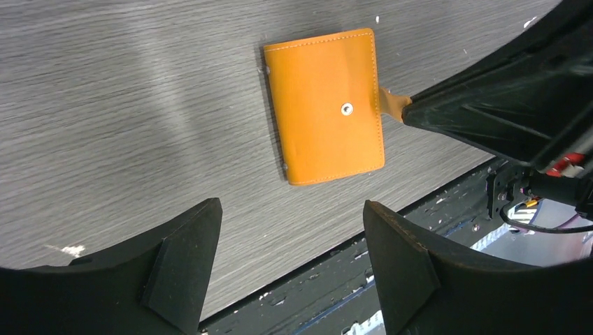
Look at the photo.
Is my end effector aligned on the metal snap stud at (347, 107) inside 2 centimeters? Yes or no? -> no
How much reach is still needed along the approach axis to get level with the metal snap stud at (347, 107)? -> Roughly 9.2 centimeters.
